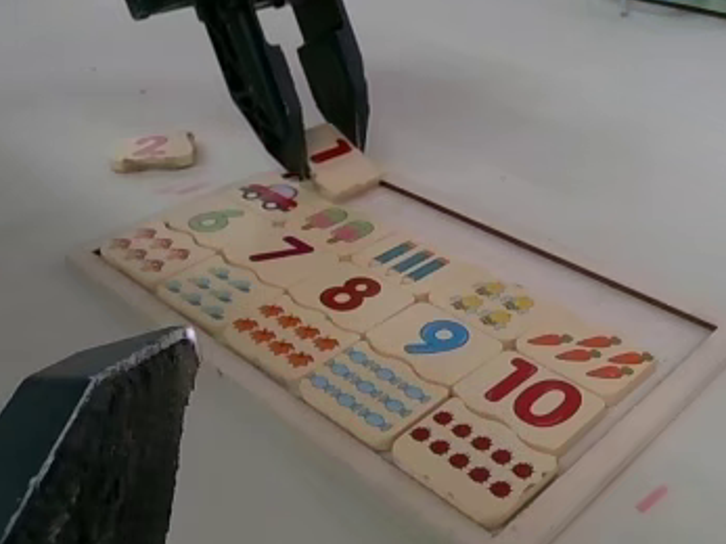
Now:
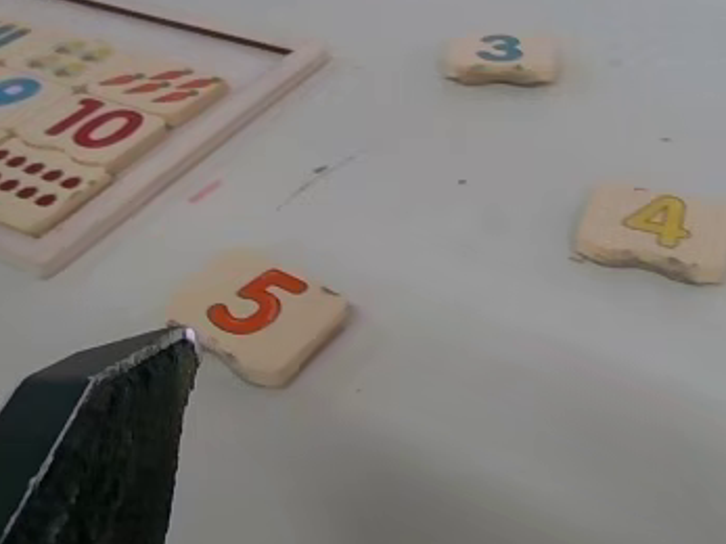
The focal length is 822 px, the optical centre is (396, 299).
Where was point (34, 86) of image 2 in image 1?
[463, 333]
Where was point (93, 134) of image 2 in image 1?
[533, 408]
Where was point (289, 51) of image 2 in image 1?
[713, 326]
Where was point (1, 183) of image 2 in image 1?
[450, 455]
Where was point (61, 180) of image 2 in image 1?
[512, 465]
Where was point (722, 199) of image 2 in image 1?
out of view
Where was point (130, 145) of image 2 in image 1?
[574, 429]
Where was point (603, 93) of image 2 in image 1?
out of view
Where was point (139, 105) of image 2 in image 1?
[573, 377]
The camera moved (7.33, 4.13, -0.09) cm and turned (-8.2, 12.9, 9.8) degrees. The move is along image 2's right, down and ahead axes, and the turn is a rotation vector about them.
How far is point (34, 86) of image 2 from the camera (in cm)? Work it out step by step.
In image 1: (463, 333)
Lens distortion: small
Without the rotation = (463, 333) rotated by (8.2, -12.9, -9.8) degrees = (272, 219)
Disparity in x = 272 - 34 = 238 px
Pixels from centre = 272 - 396 = -124 px
Depth = (focal length × move right - pixels from centre × move ahead) / disparity = (822 × 7.33 - (-124) × (-0.09)) / 238 = (6025.26 - 11.16) / 238 = 6014.1 / 238 = 25.3 cm
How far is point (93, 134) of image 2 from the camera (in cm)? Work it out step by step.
In image 1: (533, 408)
Lens distortion: small
Without the rotation = (533, 408) rotated by (8.2, -12.9, -9.8) degrees = (353, 280)
Disparity in x = 353 - 93 = 260 px
Pixels from centre = 353 - 396 = -43 px
Depth = (focal length × move right - pixels from centre × move ahead) / disparity = (822 × 7.33 - (-43) × (-0.09)) / 260 = (6025.26 - 3.87) / 260 = 6021.39 / 260 = 23.2 cm
